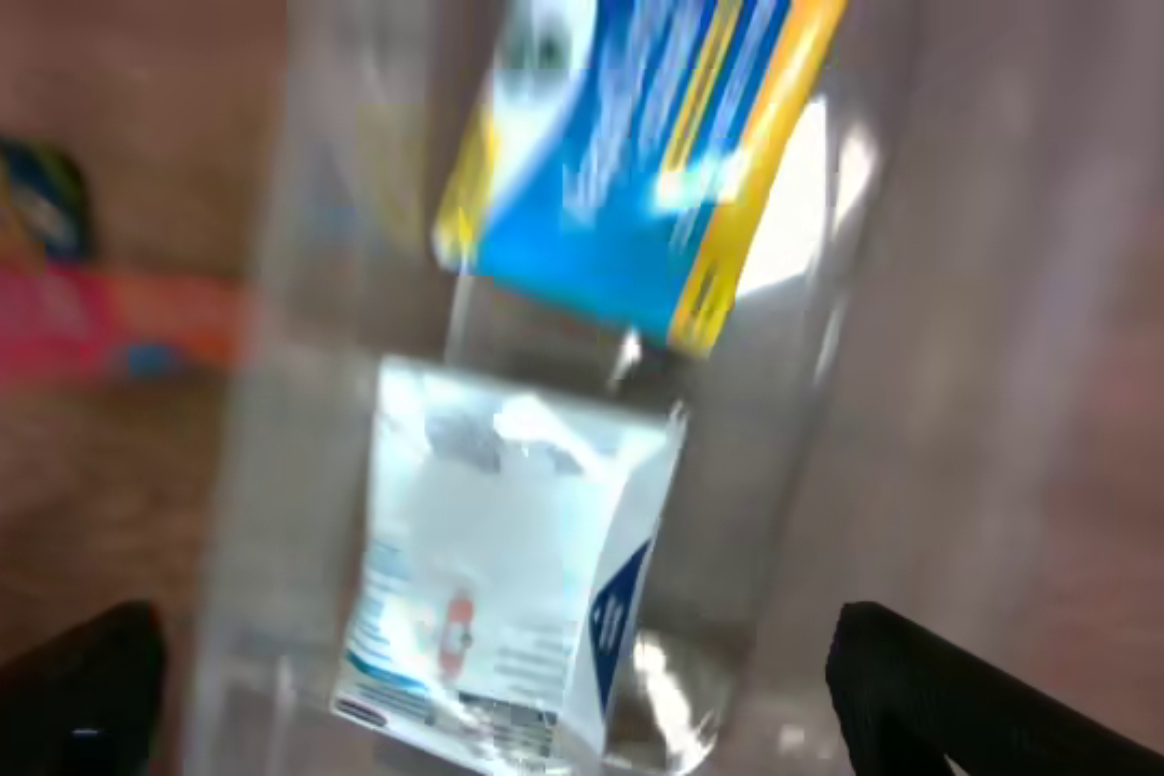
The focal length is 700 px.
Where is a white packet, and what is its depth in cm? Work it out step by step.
Position in the image: (520, 475)
Edges: (368, 548), (635, 608)
Size in pixels = sqrt((635 - 368)^2 + (608 - 548)^2) = 274 px
Actual size: about 7.0 cm
Depth = focal length * actual size / size in pixels = 700 * 7.0 / 274 = 17.9 cm
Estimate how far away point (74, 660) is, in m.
0.08
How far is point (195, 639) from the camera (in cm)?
25.7
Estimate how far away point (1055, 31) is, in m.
0.18
